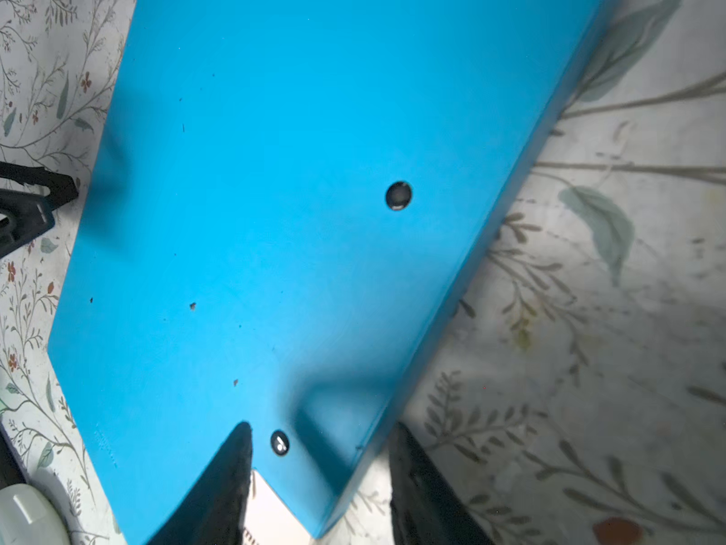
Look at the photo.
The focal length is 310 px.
Prompt: Can you tell how far the spot at (634, 108) is from the camera? (Unit: inches) Answer in JSON.
Response: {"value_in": 3.6}

Prompt: Give me the range from the camera to the spot at (623, 412). (Unit: inches) Answer in JSON.
Response: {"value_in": 3.6}

Prompt: Estimate the camera's range to the spot at (273, 392). (Unit: inches) Answer in JSON.
Response: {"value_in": 4.2}

Prompt: the spot at (561, 321) further from lens than the spot at (140, 131)
Answer in JSON.
Response: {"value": false}

Prompt: How far off is the spot at (561, 321) from the spot at (206, 50)? (Unit: inches) Answer in JSON.
Response: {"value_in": 6.8}

Prompt: camera to the spot at (621, 25) distance pls
(Unit: inches) Answer in JSON.
Response: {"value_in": 3.6}

